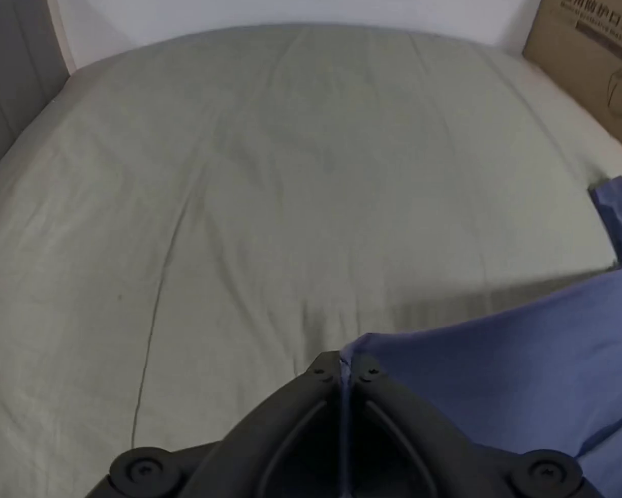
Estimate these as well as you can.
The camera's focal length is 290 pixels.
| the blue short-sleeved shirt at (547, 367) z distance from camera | 161 mm |
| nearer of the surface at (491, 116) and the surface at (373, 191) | the surface at (373, 191) |
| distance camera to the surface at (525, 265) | 219 mm |
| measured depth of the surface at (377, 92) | 379 mm |
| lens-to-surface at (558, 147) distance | 331 mm |
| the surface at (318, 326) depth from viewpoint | 200 mm |
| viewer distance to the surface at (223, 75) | 422 mm |
